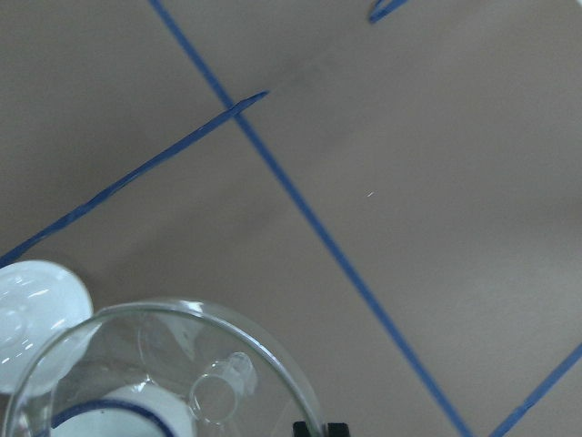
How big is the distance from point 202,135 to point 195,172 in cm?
3.8

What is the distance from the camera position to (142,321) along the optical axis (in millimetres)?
219

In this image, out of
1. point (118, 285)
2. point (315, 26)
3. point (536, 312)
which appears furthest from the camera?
point (315, 26)

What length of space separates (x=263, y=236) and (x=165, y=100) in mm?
165

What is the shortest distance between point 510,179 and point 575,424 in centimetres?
24.3

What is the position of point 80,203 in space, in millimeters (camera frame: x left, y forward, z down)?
(194, 389, -16)

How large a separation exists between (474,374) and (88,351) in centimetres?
34.0

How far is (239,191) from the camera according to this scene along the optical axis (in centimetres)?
40.6

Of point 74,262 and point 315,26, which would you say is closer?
point 74,262

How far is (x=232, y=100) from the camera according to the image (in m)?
0.422

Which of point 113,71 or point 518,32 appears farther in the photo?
point 518,32

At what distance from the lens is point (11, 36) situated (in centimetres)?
41.3

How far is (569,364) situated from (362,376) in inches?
8.11

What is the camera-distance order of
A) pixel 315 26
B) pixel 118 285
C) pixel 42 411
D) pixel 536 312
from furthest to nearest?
pixel 315 26 > pixel 536 312 > pixel 118 285 > pixel 42 411

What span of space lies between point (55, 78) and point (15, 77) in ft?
0.125

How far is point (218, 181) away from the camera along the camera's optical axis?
406mm

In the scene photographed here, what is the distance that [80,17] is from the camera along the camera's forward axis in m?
0.423

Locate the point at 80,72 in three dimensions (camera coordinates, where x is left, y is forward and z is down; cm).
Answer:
(20.6, 41.2, -14.5)

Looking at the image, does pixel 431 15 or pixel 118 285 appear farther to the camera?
pixel 431 15

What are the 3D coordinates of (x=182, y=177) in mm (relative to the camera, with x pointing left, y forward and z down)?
(104, 403, -42)

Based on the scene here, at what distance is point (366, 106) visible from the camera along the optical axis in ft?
1.433

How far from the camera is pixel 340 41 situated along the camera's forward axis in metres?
0.447

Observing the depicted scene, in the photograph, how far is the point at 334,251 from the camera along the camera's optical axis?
1.326ft
